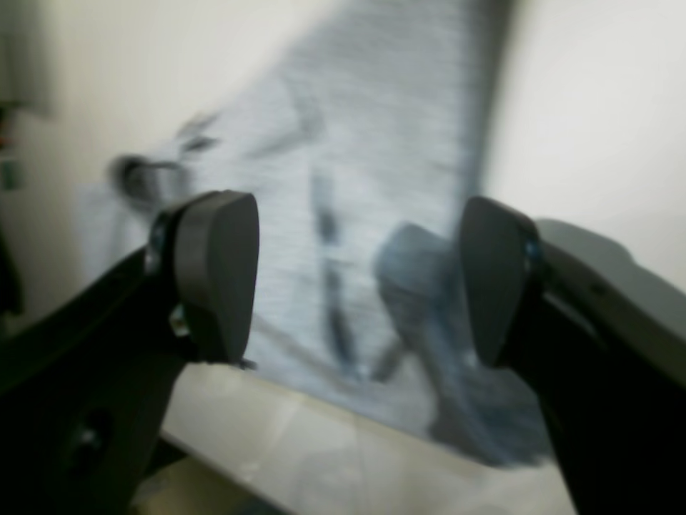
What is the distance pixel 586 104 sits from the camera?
127 mm

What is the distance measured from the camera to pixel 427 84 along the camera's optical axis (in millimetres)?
162

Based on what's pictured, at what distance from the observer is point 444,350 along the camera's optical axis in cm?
17.5

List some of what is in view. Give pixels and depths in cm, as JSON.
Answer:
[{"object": "blurred shirt", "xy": [390, 142], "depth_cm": 17.8}]

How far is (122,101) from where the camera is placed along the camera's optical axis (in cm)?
35.8

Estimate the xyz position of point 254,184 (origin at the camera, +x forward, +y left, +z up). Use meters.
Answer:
(0.247, 0.055, 0.046)

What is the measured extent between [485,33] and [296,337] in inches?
7.23

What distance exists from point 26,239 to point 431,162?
2.750ft

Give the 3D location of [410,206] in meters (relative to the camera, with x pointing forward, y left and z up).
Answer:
(0.177, -0.031, 0.023)

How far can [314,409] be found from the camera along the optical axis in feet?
0.818

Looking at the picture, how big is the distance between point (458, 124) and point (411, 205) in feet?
0.129

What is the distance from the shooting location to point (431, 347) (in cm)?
17.9

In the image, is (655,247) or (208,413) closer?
(655,247)

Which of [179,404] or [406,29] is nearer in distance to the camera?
[406,29]

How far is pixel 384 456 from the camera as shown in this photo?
0.218 m

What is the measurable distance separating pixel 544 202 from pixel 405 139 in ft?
0.212

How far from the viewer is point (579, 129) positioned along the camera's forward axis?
129 millimetres

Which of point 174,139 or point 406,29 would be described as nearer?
point 406,29
